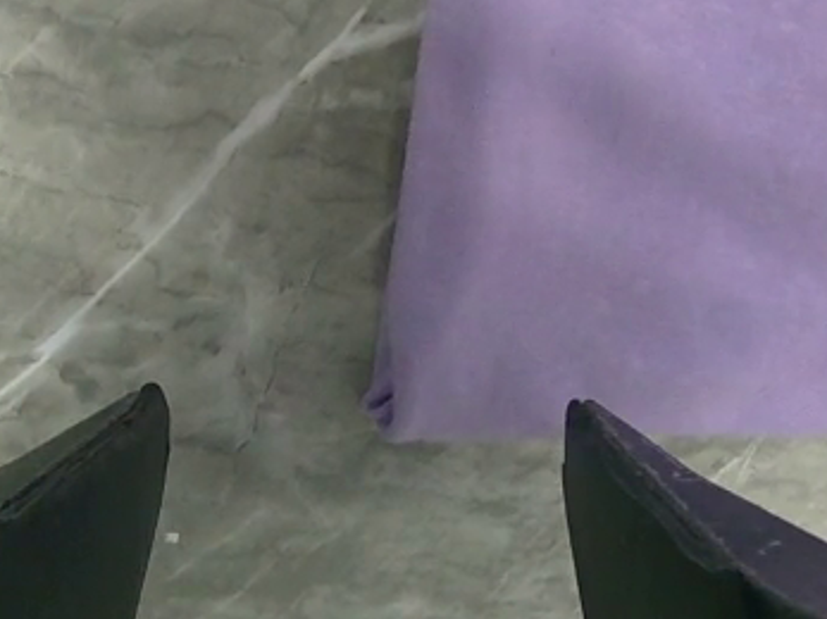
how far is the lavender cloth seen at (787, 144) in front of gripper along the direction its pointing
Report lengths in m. 0.058 meters.
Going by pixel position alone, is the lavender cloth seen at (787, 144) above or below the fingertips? Above.
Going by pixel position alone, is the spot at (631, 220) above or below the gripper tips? Above.
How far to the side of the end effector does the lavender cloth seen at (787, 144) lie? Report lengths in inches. Right: 3.2 inches.
